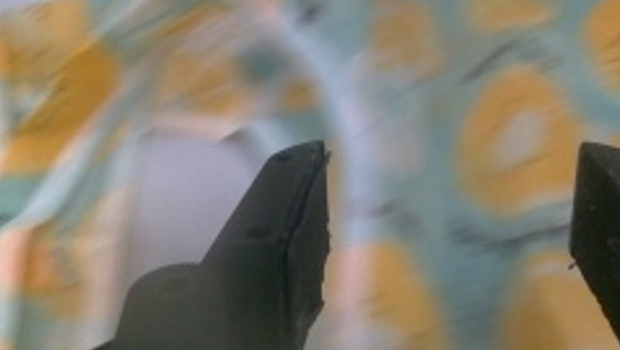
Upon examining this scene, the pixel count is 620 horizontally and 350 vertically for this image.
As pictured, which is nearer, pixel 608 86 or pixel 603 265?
pixel 603 265

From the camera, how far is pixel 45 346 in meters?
0.173

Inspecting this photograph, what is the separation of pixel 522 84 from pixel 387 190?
0.194ft

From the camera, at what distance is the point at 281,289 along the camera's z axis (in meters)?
0.072

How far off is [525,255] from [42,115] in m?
0.167

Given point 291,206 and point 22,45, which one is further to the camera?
point 22,45

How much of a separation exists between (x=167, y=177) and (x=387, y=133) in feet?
0.238

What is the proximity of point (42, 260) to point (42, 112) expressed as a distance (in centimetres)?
5.4

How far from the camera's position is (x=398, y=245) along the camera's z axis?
0.528 ft

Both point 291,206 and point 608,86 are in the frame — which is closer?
point 291,206

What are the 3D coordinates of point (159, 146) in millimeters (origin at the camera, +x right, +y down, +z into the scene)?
(-49, -10, 198)

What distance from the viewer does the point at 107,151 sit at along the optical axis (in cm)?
20.0

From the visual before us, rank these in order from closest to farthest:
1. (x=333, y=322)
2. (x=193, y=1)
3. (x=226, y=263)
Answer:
(x=226, y=263)
(x=333, y=322)
(x=193, y=1)

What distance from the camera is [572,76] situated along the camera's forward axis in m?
0.176

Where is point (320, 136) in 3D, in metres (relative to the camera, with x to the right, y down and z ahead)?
(0.004, -0.013, 0.185)

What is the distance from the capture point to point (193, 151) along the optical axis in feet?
0.638

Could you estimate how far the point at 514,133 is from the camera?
17.0 centimetres

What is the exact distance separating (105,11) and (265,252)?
0.612 ft

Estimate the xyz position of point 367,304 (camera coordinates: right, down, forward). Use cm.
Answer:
(1.6, 3.5, 15.6)

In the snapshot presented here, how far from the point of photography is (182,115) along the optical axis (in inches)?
7.95

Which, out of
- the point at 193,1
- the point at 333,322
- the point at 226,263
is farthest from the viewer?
the point at 193,1

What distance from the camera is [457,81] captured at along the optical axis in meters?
0.184

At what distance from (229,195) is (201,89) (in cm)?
4.4
